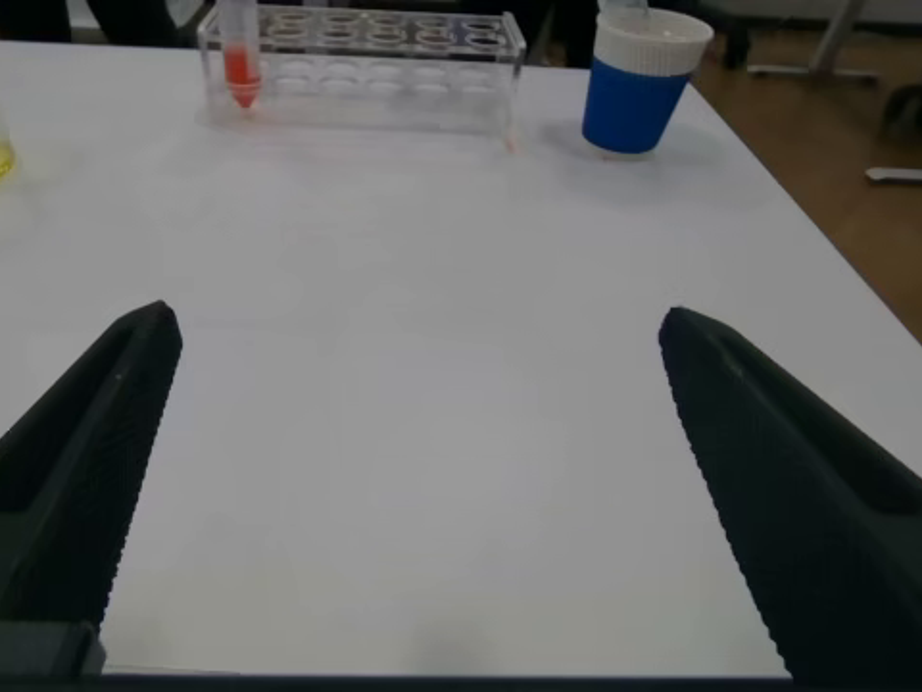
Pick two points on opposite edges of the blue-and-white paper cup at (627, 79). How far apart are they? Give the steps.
Physical size ≈ 6.3 cm
Opposite edges: (592, 74), (683, 87)
Apparent size = √((683 - 592)² + (87 - 74)²) = 92 px
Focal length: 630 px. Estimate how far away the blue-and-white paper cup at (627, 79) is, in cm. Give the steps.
Depth = focal length × physical size / apparent size = 630 × 6.3 / 92 = 43.1 cm
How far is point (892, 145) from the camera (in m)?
2.201
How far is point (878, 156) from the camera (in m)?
2.121
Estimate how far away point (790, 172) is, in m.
2.017
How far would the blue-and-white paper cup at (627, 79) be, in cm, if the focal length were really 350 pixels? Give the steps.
Depth = focal length × physical size / apparent size = 350 × 6.3 / 92 = 24.0 cm
